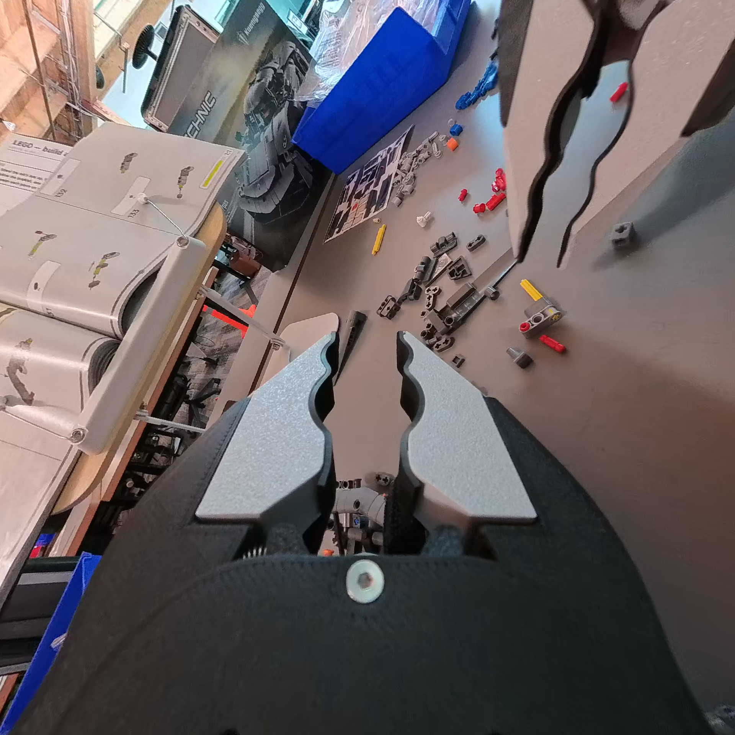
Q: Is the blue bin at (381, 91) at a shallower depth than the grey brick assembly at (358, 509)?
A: no
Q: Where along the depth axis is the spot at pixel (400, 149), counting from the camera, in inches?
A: 17.1 inches
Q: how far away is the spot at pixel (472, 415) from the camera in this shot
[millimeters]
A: 87 millimeters
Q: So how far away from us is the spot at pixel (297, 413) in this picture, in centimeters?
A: 8.8 centimeters
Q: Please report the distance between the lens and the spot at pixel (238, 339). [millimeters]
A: 3682 millimeters
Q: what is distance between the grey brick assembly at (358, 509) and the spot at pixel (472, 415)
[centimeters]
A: 14.1 centimeters
